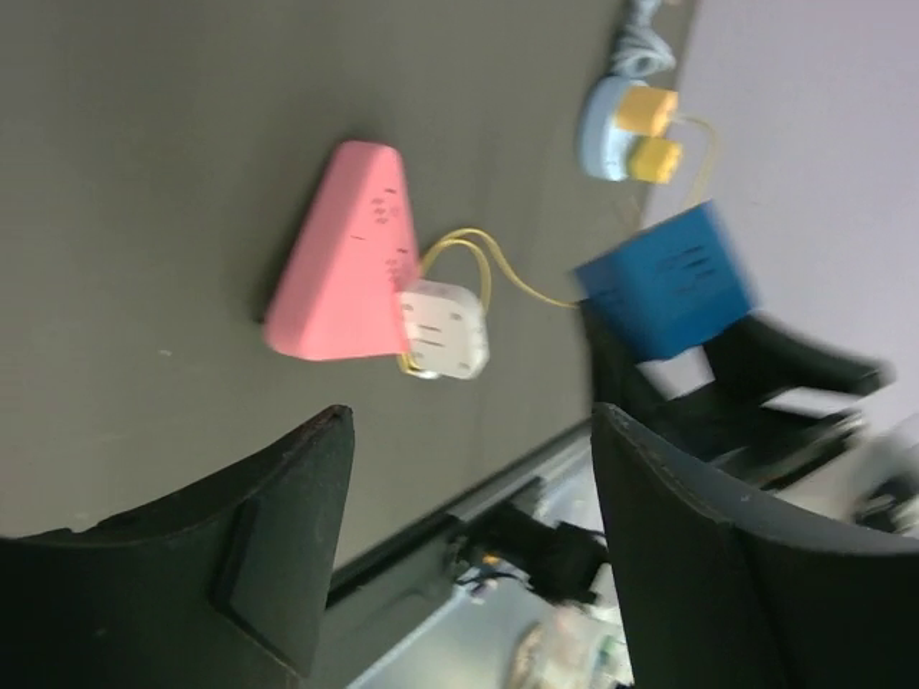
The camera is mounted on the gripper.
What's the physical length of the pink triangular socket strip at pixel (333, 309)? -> 12.8 centimeters.
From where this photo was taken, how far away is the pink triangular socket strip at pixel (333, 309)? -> The camera is 32.0 centimeters from the pink triangular socket strip at pixel (333, 309).
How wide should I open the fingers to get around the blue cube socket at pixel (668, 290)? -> Maybe 6.6 centimeters.
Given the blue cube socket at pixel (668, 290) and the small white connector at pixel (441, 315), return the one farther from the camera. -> The small white connector lies farther out.
